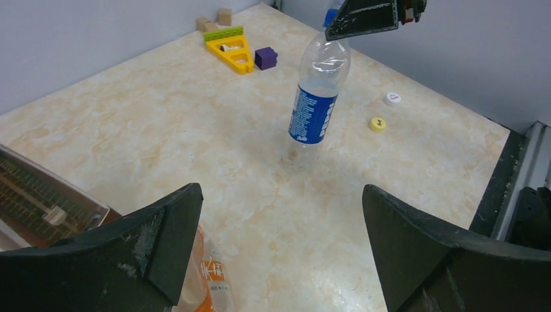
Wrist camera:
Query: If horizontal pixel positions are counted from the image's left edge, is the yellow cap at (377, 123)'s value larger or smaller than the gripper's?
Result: larger
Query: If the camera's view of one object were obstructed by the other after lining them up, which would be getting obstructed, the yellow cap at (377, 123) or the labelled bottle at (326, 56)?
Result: the yellow cap
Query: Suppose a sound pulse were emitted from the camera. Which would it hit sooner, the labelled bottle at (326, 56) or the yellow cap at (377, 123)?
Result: the labelled bottle
